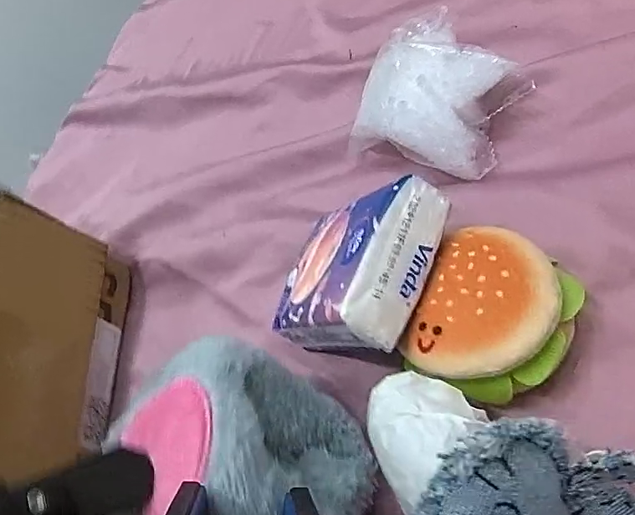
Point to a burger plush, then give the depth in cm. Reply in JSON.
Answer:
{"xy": [491, 318], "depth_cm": 16.1}

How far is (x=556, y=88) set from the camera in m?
0.223

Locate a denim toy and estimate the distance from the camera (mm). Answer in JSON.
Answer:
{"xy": [528, 492], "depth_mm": 120}

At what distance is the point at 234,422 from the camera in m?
0.153

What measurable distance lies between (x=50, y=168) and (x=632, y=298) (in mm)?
488

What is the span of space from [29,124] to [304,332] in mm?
1361

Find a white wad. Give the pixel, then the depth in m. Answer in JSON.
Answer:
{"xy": [419, 433], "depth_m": 0.143}

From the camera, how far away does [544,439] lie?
12.6cm

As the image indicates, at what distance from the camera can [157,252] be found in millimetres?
332

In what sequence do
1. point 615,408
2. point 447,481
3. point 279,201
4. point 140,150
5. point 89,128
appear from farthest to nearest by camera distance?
1. point 89,128
2. point 140,150
3. point 279,201
4. point 615,408
5. point 447,481

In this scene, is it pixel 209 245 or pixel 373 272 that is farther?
pixel 209 245

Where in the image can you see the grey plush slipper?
(269,451)

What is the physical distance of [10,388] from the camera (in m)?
0.251

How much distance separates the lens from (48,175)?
0.513 m

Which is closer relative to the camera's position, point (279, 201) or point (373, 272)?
point (373, 272)

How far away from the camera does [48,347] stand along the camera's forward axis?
27.5cm

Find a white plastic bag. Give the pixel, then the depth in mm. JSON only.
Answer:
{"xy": [427, 107], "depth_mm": 227}

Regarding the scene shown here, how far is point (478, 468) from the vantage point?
0.121 meters

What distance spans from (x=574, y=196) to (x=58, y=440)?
0.237 m

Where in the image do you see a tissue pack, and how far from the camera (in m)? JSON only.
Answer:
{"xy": [360, 275], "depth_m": 0.171}

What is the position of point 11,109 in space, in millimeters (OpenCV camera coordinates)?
(-693, -367, 1300)

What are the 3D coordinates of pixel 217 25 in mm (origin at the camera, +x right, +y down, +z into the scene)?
(-69, -171, 431)

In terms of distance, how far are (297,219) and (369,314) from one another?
0.372ft
